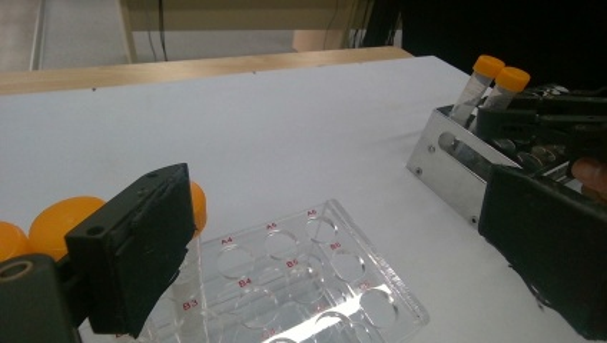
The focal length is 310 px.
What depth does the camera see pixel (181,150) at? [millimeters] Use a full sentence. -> Pixel (181,150) appears at a camera distance of 301 millimeters.
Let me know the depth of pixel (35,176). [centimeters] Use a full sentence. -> Measured from the camera, pixel (35,176) is 24.9 centimeters away.
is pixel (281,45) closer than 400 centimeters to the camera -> Yes
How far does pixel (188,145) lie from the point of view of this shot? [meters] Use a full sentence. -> The camera is separated from pixel (188,145) by 0.309 meters.
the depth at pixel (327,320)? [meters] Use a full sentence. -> Pixel (327,320) is at a depth of 0.133 meters.
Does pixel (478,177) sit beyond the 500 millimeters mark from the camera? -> No
